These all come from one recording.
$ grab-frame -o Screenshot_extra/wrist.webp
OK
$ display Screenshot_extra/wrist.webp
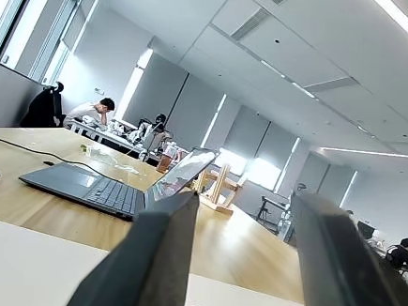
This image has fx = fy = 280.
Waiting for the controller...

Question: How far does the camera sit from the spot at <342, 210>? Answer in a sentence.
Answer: As far as I can tell, the spot at <342, 210> is 7.5 cm from the camera.

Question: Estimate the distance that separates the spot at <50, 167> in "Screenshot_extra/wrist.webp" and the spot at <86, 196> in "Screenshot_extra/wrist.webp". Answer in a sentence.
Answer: The vector from the spot at <50, 167> in "Screenshot_extra/wrist.webp" to the spot at <86, 196> in "Screenshot_extra/wrist.webp" has a length of 15.3 cm.

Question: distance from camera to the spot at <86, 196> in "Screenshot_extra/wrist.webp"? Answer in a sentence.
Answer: The z-distance from the camera to the spot at <86, 196> in "Screenshot_extra/wrist.webp" is 57.6 cm.

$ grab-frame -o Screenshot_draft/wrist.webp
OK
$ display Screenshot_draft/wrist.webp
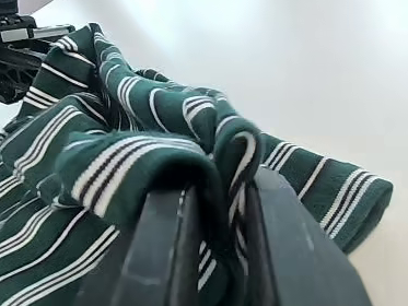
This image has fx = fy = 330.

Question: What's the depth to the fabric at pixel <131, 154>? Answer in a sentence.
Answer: The distance from the camera to the fabric at pixel <131, 154> is 7.8 cm.

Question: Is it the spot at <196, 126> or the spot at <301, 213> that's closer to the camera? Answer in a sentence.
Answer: The nearer to the camera, of the spot at <196, 126> and the spot at <301, 213>, is the spot at <301, 213>.

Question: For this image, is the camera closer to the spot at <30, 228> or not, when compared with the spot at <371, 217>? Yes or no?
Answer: no

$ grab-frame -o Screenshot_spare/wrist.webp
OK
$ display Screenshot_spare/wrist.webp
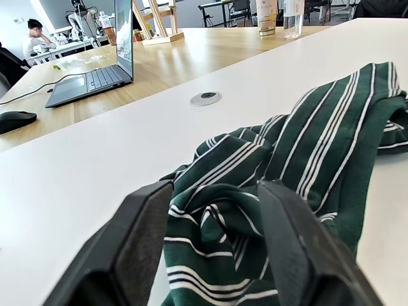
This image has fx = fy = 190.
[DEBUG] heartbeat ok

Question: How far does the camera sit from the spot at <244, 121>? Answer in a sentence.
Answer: Relative to the camera, the spot at <244, 121> sits at a depth of 29.0 cm.

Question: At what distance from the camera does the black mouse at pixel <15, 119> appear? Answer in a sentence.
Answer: The photo places the black mouse at pixel <15, 119> at a depth of 45.2 cm.

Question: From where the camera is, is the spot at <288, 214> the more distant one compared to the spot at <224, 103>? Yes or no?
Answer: no

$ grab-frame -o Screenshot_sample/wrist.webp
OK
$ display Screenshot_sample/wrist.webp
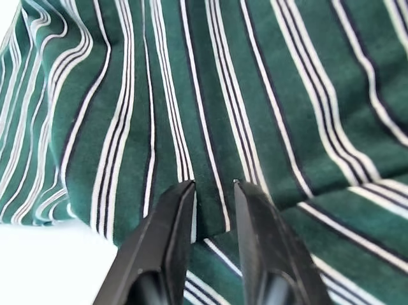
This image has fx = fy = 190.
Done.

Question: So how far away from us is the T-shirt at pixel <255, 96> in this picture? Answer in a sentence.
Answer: The camera's distance to the T-shirt at pixel <255, 96> comes out to 10.3 cm.

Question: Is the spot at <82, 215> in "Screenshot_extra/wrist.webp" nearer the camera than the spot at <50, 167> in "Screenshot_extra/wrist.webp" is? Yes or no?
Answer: yes

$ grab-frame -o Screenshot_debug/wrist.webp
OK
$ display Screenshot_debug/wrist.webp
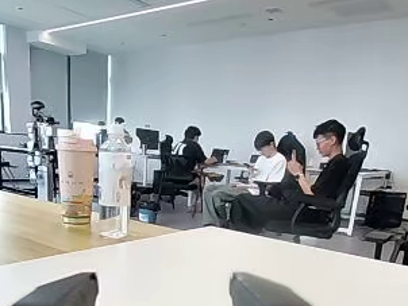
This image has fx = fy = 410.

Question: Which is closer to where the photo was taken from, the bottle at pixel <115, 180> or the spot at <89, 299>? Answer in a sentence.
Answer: Between the bottle at pixel <115, 180> and the spot at <89, 299>, the one that comes first in depth is the spot at <89, 299>.

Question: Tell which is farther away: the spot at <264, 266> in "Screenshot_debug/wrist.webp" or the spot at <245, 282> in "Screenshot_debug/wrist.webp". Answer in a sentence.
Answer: Between the spot at <264, 266> in "Screenshot_debug/wrist.webp" and the spot at <245, 282> in "Screenshot_debug/wrist.webp", the object deeper in the scene is the spot at <264, 266> in "Screenshot_debug/wrist.webp".

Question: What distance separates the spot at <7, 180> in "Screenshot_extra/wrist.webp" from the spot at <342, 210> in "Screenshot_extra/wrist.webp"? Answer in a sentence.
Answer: The spot at <7, 180> in "Screenshot_extra/wrist.webp" and the spot at <342, 210> in "Screenshot_extra/wrist.webp" sit about 57.8 cm from each other.

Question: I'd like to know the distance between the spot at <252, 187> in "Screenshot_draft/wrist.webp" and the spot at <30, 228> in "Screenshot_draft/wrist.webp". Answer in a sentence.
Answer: The real-world distance between the spot at <252, 187> in "Screenshot_draft/wrist.webp" and the spot at <30, 228> in "Screenshot_draft/wrist.webp" is approximately 14.1 cm.

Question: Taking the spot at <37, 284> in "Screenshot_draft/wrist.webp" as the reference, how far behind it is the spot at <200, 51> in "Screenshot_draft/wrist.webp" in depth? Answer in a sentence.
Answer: The difference in camera distance, the spot at <200, 51> in "Screenshot_draft/wrist.webp" minus the spot at <37, 284> in "Screenshot_draft/wrist.webp", is 13.5 cm.

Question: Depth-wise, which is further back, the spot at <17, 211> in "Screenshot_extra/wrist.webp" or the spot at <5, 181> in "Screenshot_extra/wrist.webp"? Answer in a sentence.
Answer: Depth comparison of the spot at <17, 211> in "Screenshot_extra/wrist.webp" and the spot at <5, 181> in "Screenshot_extra/wrist.webp": the farther is the spot at <5, 181> in "Screenshot_extra/wrist.webp".

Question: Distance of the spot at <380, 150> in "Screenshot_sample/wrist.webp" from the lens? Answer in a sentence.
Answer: The spot at <380, 150> in "Screenshot_sample/wrist.webp" lies at roughly 8.4 cm from the camera.

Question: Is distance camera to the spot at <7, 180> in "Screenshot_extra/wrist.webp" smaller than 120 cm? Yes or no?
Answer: yes

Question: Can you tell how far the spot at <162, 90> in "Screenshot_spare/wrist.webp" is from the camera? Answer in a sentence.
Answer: Seen from the camera, the spot at <162, 90> in "Screenshot_spare/wrist.webp" lies at a depth of 46.6 cm.

